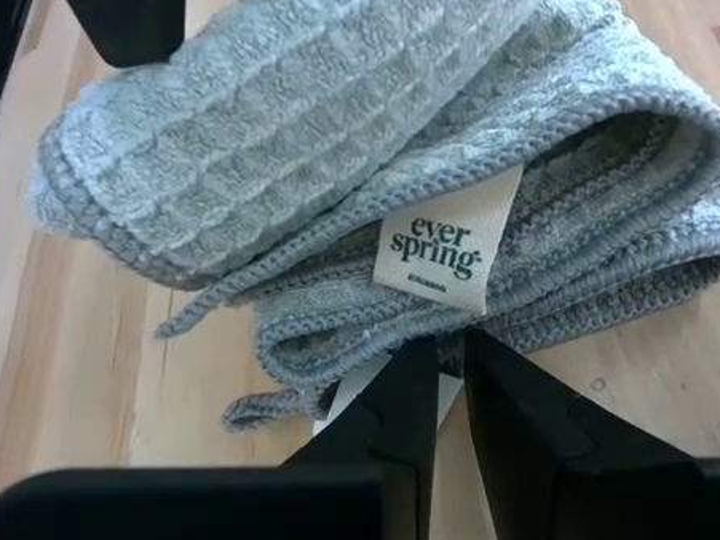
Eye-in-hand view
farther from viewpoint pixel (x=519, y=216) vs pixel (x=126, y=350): pixel (x=126, y=350)
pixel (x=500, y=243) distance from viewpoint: 90 mm
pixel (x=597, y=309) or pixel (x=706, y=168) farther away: pixel (x=597, y=309)
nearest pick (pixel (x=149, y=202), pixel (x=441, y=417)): pixel (x=149, y=202)
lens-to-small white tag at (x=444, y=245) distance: 88 mm
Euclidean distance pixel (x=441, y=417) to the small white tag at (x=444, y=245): 40 mm
